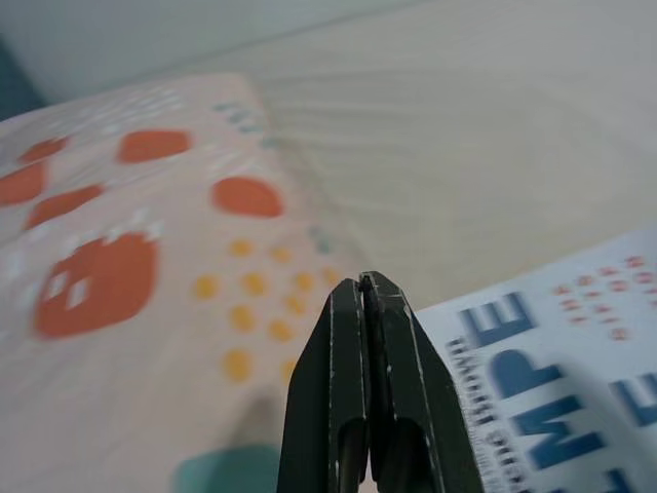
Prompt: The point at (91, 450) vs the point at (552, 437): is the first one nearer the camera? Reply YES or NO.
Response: YES

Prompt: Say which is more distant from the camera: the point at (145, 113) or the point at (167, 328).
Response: The point at (145, 113)

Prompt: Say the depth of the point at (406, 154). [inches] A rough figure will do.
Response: 19 in

